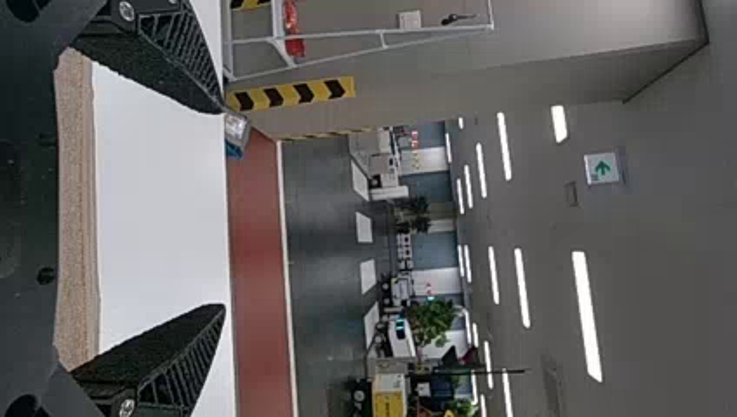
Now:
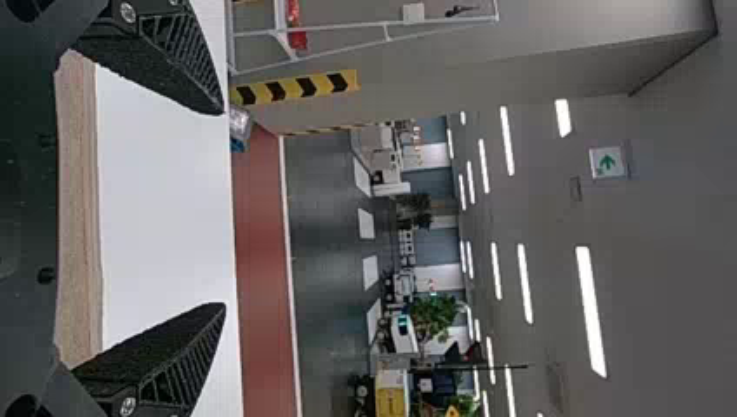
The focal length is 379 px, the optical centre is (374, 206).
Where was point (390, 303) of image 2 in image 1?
[387, 307]
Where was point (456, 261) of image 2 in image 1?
[454, 265]
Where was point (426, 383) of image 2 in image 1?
[424, 387]
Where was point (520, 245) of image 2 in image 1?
[517, 250]
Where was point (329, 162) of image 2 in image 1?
[327, 166]
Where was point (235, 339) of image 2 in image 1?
[229, 342]
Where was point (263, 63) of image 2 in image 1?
[260, 69]
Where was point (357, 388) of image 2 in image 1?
[354, 392]
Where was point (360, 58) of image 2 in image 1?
[357, 65]
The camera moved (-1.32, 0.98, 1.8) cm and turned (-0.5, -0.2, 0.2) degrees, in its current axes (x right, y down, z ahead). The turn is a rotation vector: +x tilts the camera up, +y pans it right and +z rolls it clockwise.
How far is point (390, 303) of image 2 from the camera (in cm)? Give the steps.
Match in image 1: (387, 307)
Lens distortion: small
Without the rotation = (387, 307) rotated by (0.5, 0.2, -0.2) degrees = (389, 303)
Parallax in x = 389 - 390 = -1 px, too small to triangulate
Estimated depth ≈ 921.3 cm
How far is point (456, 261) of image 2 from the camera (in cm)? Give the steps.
Match in image 1: (454, 265)
Lens distortion: small
Without the rotation = (454, 265) rotated by (0.5, 0.2, -0.2) degrees = (455, 261)
Parallax in x = 455 - 456 = -1 px, too small to triangulate
Estimated depth ≈ 1021.6 cm
